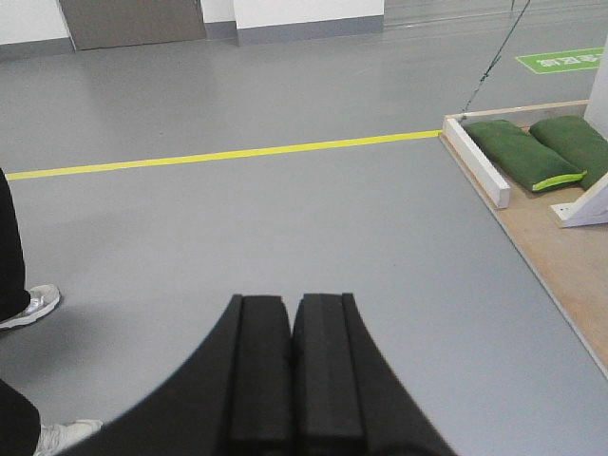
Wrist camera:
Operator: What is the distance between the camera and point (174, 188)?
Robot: about 178.5 cm
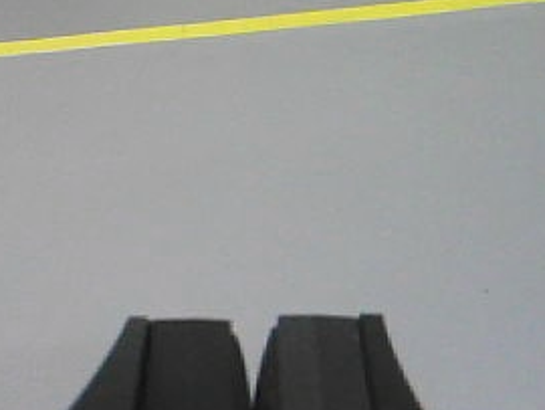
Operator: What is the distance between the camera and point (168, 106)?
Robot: about 170.0 cm
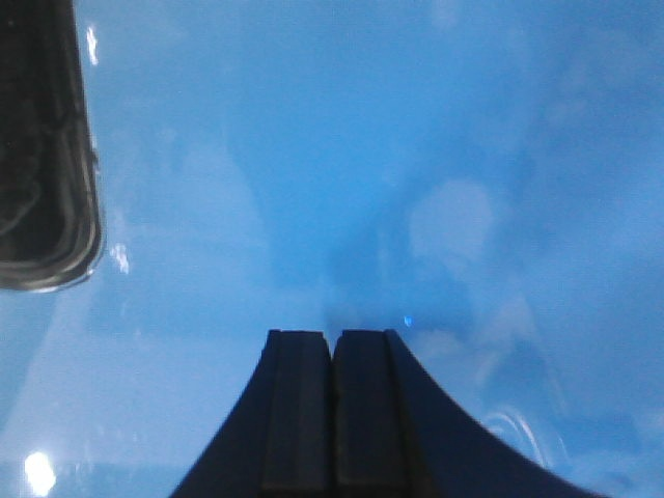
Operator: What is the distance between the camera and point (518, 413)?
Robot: about 17.9 cm
